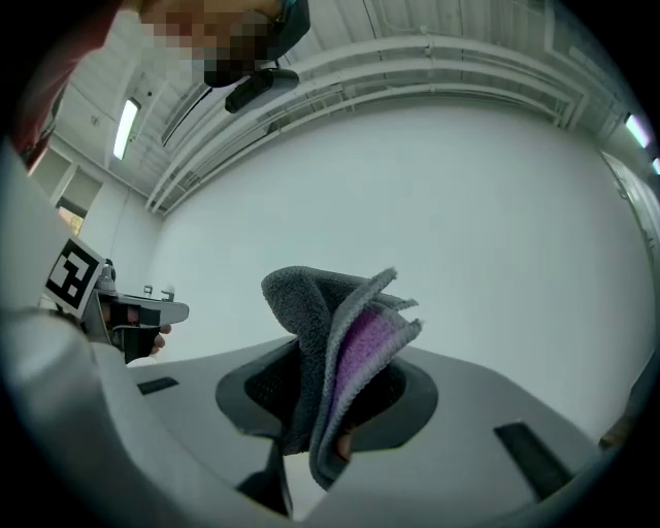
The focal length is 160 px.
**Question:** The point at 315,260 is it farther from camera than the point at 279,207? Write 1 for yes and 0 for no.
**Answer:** 0

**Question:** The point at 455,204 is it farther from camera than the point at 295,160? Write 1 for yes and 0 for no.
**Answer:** 0

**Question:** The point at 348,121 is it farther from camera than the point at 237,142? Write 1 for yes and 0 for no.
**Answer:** 0

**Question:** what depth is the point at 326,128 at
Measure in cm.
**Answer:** 101.8

